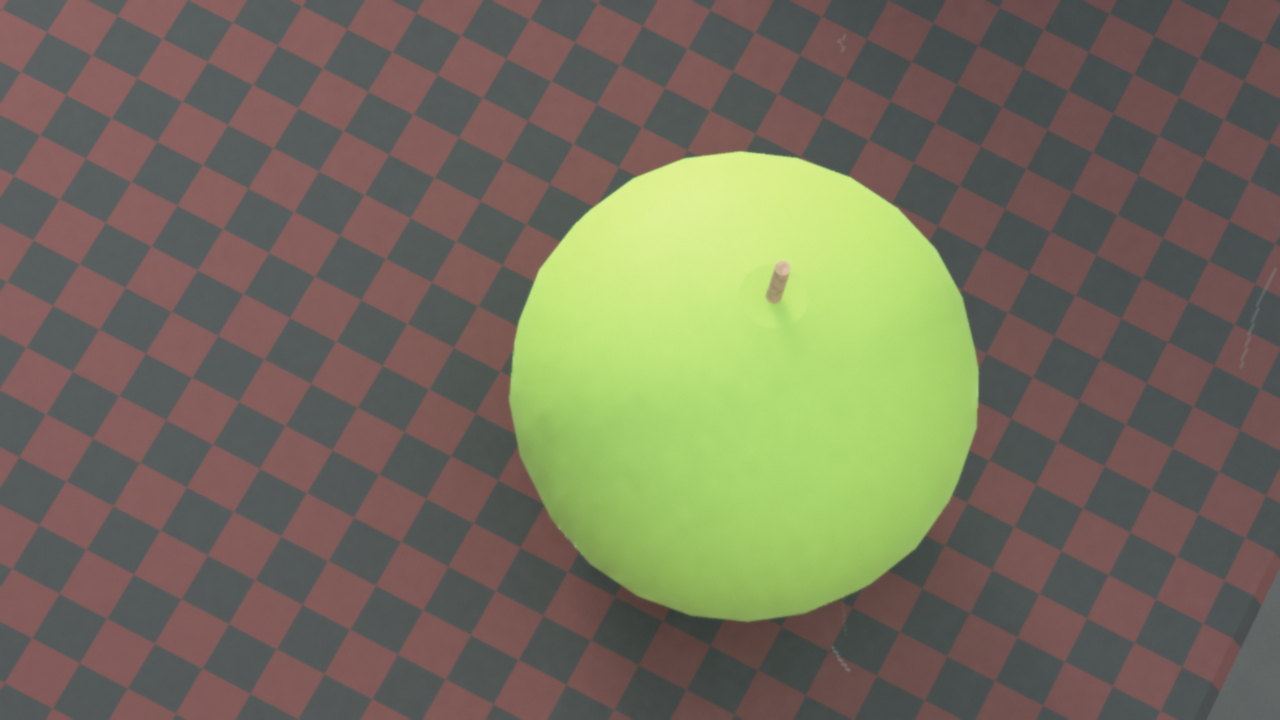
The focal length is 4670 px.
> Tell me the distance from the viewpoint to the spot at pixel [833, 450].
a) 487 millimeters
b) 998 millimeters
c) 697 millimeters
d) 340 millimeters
c
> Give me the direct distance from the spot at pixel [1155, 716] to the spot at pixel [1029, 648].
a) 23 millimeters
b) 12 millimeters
a
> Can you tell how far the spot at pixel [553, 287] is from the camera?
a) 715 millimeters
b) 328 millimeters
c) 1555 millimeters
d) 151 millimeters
a
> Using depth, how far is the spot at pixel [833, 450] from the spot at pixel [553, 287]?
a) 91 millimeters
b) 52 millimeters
b
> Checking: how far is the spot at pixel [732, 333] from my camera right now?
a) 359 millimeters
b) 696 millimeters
b
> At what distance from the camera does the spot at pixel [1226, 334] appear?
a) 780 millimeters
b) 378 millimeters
a
